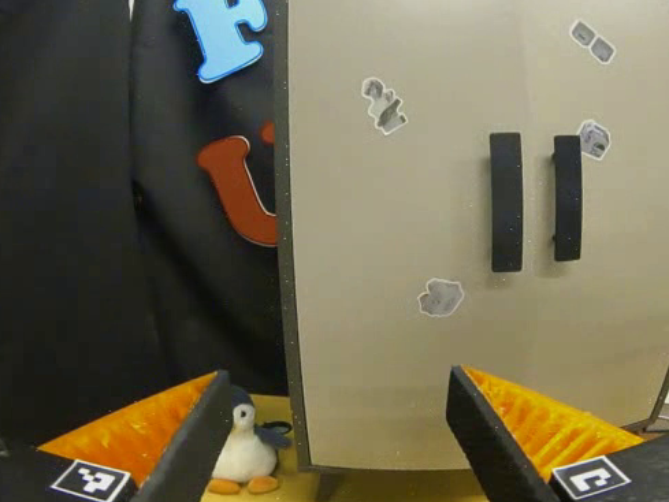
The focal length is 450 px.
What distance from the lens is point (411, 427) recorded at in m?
0.505

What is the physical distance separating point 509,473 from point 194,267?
113.1cm

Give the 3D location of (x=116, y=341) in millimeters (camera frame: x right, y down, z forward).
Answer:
(-532, 271, 983)

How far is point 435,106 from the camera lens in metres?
0.420

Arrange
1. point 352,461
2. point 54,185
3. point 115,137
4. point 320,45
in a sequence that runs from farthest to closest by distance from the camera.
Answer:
point 115,137 → point 54,185 → point 352,461 → point 320,45

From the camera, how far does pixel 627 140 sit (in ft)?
1.344

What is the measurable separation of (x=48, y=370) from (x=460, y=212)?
862mm

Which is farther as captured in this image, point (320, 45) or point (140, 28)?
point (140, 28)

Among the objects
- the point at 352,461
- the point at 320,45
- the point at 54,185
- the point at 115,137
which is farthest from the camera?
the point at 115,137

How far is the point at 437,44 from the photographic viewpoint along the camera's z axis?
1.328ft

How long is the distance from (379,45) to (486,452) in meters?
0.428

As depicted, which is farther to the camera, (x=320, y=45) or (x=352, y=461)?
(x=352, y=461)

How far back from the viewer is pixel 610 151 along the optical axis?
0.415 meters

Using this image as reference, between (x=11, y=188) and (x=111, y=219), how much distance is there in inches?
12.33

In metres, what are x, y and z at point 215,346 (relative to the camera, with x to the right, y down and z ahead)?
(-0.337, 0.318, 1.212)

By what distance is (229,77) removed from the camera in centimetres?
102.2

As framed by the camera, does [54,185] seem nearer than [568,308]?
No

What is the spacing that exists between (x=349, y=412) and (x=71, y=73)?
0.894 m

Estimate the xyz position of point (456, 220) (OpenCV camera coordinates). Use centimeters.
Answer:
(12.5, -3.3, 44.6)

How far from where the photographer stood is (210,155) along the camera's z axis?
1.076m

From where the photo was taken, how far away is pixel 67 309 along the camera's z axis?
0.823 metres

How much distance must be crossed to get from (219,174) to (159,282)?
375mm

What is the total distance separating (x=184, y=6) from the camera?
954 mm
